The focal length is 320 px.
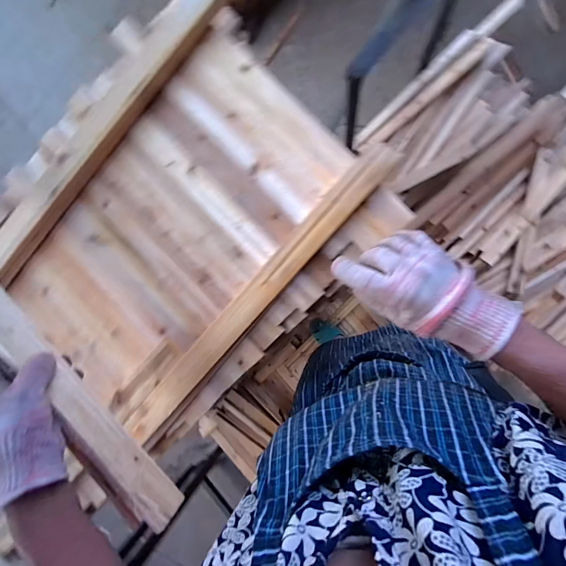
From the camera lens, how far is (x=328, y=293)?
18.42 inches

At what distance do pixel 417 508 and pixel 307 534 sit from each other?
80mm

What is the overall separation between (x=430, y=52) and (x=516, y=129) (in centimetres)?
35.5

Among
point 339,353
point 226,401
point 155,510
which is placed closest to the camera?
point 155,510

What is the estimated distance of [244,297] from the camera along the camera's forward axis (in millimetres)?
441

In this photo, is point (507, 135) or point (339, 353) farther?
point (507, 135)

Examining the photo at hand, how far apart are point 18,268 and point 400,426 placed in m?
0.589

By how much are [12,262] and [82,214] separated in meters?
0.130

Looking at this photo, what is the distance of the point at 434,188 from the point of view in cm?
103.8

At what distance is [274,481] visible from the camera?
0.287 meters

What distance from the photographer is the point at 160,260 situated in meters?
0.494

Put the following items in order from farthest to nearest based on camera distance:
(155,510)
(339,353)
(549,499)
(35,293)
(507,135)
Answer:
(507,135)
(339,353)
(35,293)
(155,510)
(549,499)

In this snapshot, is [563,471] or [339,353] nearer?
[563,471]

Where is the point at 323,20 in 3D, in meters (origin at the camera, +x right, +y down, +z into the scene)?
(0.229, -1.501, 1.808)

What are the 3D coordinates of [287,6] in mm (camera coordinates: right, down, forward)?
(26, -1701, 1943)

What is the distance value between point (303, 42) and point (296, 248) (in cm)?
198.8

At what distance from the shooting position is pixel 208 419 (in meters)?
1.253

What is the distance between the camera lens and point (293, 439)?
0.319 m

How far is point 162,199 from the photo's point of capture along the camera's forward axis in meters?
0.490

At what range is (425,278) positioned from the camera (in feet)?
0.991

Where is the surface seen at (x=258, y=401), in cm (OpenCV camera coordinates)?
(-9.8, 47.1, 125.7)

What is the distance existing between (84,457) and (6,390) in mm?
106

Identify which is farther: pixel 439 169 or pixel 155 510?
pixel 439 169
